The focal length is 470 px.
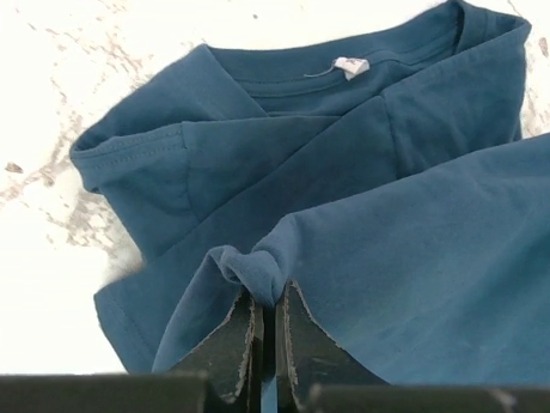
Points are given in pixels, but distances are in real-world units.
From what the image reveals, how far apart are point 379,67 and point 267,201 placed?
10.6 centimetres

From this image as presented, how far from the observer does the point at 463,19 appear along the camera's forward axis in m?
0.295

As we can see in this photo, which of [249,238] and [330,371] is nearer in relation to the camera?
[330,371]

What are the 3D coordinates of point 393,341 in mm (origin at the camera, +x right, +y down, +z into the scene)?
(54, 61, 208)

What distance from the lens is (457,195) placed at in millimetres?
206

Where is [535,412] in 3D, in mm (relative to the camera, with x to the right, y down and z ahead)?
(18, 14, 31)

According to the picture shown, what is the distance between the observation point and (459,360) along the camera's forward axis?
22.7cm

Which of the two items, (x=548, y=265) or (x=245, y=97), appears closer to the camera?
(x=548, y=265)

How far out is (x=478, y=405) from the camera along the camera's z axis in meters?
0.032

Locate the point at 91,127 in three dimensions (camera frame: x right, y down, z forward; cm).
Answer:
(-9.8, -4.2, 25.2)

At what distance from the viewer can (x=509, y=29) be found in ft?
0.981

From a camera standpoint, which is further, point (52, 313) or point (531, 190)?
point (52, 313)

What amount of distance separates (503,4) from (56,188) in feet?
0.993

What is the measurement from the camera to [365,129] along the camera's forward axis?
0.889 feet

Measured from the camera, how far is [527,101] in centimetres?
31.6

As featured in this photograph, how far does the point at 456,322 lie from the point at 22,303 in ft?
0.736

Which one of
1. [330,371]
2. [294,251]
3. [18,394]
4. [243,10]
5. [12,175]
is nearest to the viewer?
[18,394]

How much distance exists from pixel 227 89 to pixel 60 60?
9.1 centimetres

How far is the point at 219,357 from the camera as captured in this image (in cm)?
8.5

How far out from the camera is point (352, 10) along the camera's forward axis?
29.3cm

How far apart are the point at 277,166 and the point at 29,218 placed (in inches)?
5.41

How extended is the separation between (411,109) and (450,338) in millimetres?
132

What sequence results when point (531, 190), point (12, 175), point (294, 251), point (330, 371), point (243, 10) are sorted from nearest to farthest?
point (330, 371), point (294, 251), point (531, 190), point (12, 175), point (243, 10)
